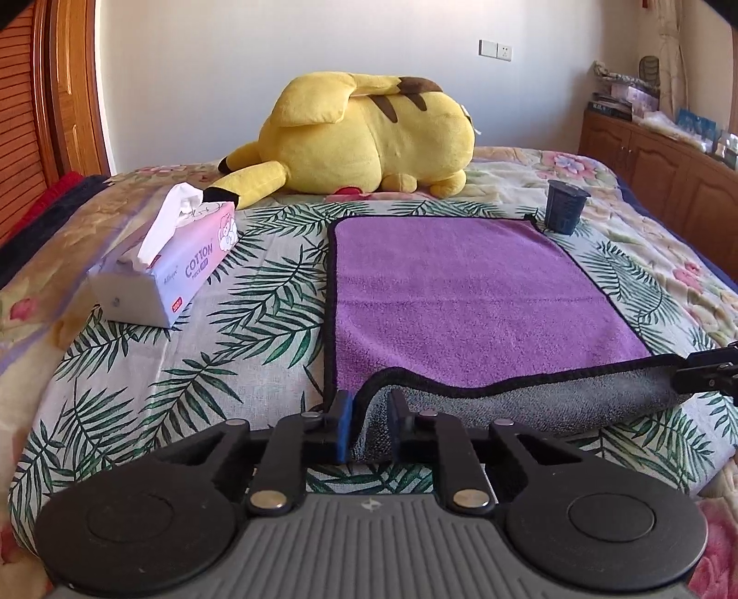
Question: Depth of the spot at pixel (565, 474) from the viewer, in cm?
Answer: 6.3 centimeters.

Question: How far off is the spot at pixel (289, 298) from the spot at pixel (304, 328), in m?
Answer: 0.045 meters.

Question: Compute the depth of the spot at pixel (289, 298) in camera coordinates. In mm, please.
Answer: 280 millimeters.

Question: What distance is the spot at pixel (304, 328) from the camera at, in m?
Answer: 0.247 meters.

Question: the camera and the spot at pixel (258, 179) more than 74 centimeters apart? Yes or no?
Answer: No.

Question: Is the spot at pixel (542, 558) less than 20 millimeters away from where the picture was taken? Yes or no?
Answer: No.

